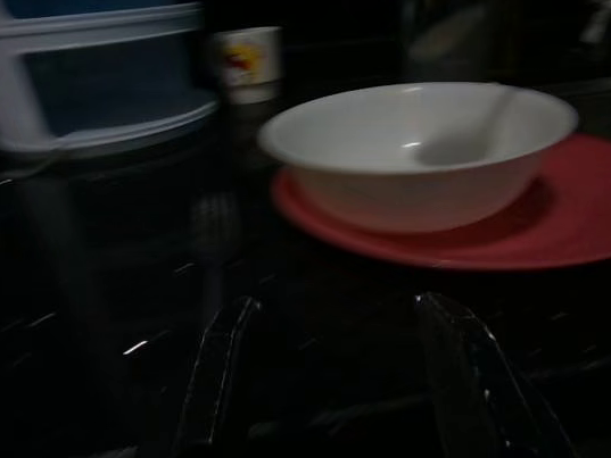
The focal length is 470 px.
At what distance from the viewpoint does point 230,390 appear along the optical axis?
0.240 ft

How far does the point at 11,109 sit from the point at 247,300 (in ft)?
1.407

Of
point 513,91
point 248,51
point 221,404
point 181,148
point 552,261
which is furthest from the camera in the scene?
point 248,51

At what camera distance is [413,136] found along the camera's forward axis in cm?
31.6

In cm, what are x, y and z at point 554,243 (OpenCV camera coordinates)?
(12.0, 0.7, 22.0)

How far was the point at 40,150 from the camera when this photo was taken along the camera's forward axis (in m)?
0.432

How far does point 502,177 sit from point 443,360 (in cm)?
13.9

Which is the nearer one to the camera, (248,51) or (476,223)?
(476,223)

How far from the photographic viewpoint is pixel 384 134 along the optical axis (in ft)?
1.050

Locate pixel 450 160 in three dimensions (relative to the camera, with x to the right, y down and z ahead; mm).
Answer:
(94, -44, 299)

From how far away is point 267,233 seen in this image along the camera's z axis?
271mm

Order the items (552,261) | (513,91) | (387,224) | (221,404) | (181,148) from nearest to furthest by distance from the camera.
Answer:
(221,404) < (552,261) < (387,224) < (513,91) < (181,148)

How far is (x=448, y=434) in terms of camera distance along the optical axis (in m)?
0.081

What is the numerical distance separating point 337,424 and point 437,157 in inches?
8.02

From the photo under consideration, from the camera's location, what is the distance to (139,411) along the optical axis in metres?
0.164

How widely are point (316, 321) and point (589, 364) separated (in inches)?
4.10

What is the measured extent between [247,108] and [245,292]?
0.382 meters

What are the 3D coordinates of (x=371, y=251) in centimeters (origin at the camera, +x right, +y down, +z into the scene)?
(3.0, 1.0, 21.0)

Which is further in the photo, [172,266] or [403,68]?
[403,68]

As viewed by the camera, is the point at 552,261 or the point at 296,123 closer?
the point at 552,261

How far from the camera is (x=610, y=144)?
0.290 metres

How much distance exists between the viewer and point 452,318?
8.9cm

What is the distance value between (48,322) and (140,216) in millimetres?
108
